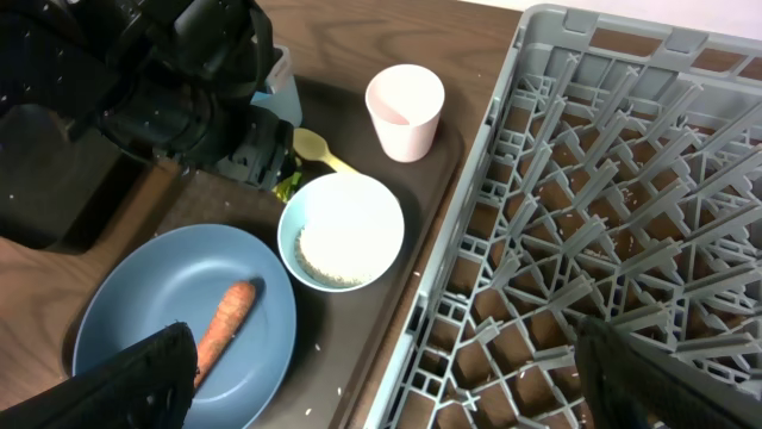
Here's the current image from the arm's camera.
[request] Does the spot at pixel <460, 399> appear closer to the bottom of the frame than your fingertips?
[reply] Yes.
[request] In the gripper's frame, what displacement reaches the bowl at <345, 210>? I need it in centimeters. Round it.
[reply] In the end effector's own frame, reaching the bowl at <345, 210> takes a move of 3 centimeters to the left, 10 centimeters down and 30 centimeters forward.
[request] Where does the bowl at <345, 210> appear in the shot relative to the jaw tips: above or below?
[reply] In the shot, the bowl at <345, 210> is above the jaw tips.
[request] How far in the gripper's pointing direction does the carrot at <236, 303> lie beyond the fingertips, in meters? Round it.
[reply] Roughly 0.22 meters.
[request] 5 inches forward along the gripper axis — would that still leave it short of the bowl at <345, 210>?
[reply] Yes.
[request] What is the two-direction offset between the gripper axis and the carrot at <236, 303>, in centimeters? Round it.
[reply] The alignment correction needed for the carrot at <236, 303> in the gripper's own frame is 13 centimeters to the left and 16 centimeters down.
